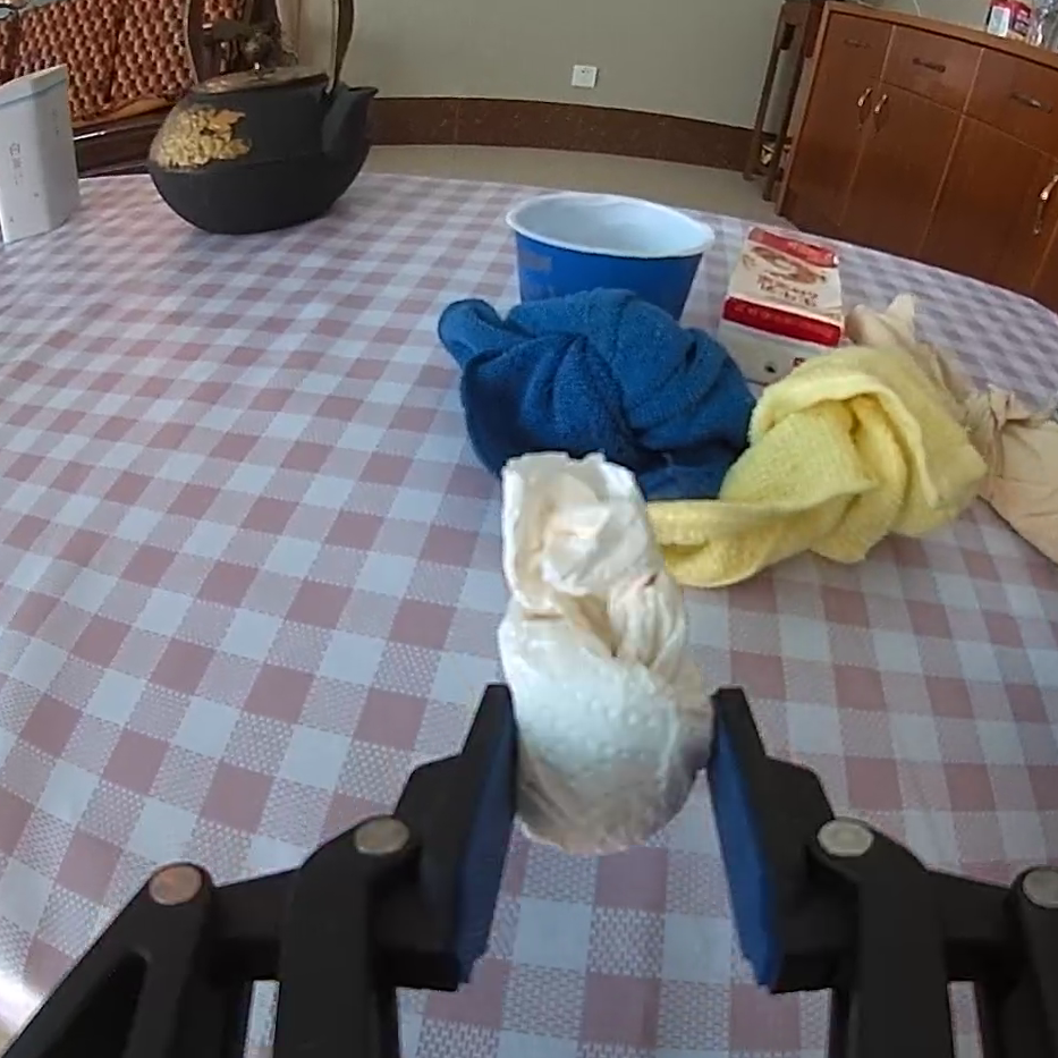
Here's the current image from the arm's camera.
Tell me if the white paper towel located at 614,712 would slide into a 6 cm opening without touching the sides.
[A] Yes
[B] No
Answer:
A
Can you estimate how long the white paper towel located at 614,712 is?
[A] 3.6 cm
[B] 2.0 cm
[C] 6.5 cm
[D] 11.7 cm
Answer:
C
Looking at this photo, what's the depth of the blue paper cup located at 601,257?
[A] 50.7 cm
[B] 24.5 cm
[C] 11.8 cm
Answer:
B
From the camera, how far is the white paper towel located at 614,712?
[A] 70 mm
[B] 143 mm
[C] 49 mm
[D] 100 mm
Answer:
D
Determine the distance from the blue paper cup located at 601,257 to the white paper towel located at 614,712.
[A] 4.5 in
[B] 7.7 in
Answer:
B
